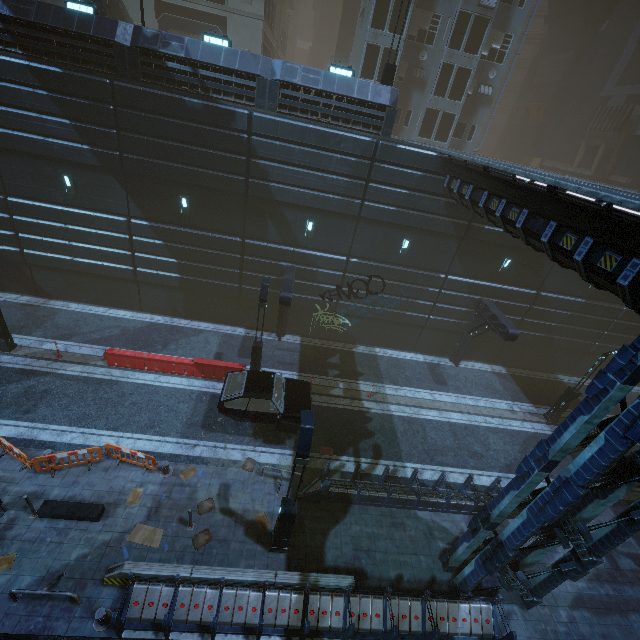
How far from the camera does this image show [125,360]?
627 inches

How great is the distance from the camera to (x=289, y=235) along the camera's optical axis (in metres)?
17.7

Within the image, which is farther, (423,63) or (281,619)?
(423,63)

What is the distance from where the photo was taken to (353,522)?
39.3 ft

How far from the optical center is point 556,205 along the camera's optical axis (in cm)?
840

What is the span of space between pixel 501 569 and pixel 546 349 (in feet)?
57.8

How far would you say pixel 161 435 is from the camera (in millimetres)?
13430

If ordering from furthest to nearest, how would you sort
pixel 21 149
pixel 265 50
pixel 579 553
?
1. pixel 265 50
2. pixel 21 149
3. pixel 579 553

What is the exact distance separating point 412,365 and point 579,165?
34.2 m

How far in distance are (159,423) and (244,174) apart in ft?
40.3

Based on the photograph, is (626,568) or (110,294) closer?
(626,568)

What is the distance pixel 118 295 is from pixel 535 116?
48818 mm

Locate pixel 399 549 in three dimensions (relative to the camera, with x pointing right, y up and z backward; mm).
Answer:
(2855, -8242, -11492)

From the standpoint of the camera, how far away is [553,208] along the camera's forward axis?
28.0 ft

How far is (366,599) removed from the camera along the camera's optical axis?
9492 mm

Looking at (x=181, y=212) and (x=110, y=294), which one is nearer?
(x=181, y=212)

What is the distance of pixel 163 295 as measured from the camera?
64.3 ft

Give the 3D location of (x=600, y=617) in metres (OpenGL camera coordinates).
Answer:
(9.55, -10.13, -10.90)

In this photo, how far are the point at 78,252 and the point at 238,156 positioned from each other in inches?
420

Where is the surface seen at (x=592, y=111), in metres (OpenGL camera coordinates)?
(29.94, 22.91, -35.16)

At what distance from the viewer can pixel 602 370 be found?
6.76 metres

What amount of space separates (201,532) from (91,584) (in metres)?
3.05

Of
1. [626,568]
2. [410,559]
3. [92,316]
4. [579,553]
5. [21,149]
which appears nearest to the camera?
[579,553]
